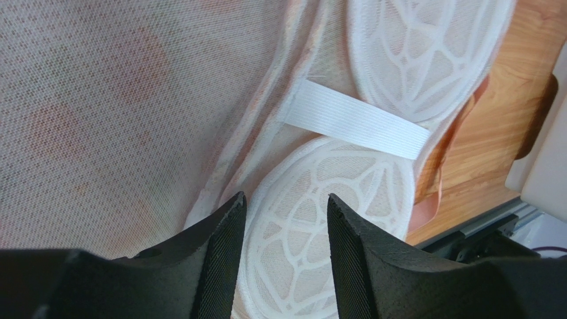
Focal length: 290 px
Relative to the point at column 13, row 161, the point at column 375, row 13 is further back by 5.4 centimetres.
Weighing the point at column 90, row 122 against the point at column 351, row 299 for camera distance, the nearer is the point at column 351, row 299.
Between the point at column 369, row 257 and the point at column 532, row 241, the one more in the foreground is the point at column 369, row 257.
